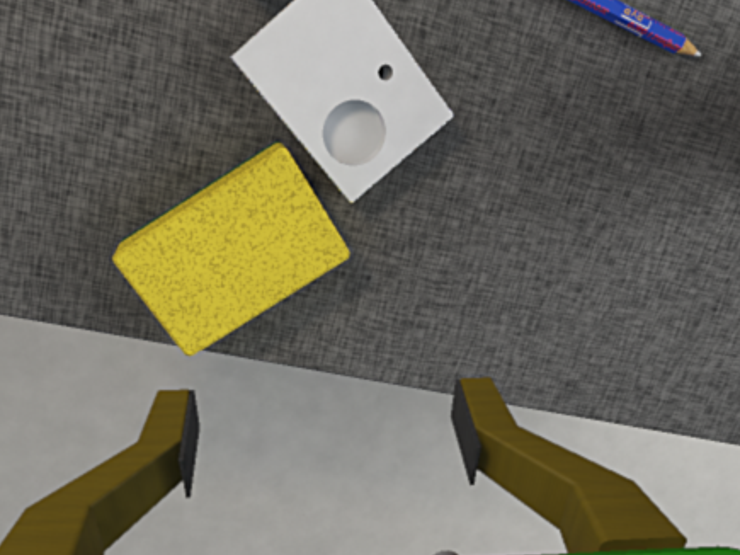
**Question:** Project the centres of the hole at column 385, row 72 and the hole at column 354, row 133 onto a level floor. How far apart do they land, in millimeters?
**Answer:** 33

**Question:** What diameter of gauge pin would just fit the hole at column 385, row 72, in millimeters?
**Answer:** 8

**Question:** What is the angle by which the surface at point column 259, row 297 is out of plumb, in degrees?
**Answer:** 89

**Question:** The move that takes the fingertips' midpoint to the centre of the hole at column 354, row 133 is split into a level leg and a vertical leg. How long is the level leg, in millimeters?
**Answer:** 63

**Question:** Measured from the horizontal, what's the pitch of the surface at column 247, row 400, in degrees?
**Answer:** 0

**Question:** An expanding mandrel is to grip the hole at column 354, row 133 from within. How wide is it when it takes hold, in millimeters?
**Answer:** 33

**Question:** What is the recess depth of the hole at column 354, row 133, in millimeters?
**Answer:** 10

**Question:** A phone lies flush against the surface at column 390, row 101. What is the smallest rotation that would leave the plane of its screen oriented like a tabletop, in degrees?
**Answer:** 0

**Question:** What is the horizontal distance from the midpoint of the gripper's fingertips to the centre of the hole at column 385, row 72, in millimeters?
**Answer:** 95

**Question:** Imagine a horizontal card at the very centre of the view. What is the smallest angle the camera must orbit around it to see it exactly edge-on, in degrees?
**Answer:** 69

